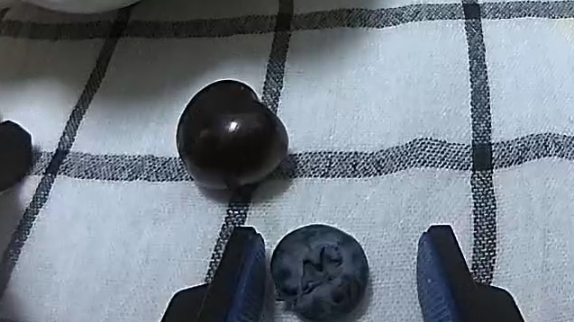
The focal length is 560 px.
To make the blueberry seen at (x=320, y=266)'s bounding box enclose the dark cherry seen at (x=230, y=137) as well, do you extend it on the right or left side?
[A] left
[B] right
[A] left
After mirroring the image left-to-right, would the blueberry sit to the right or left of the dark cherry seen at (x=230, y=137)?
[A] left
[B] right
[A] left
